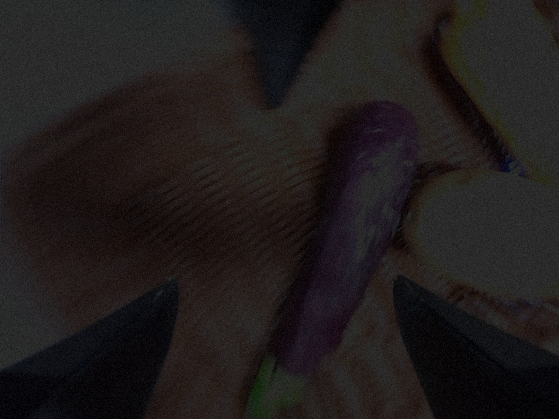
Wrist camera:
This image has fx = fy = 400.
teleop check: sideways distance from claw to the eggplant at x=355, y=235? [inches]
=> 1.2 inches right.
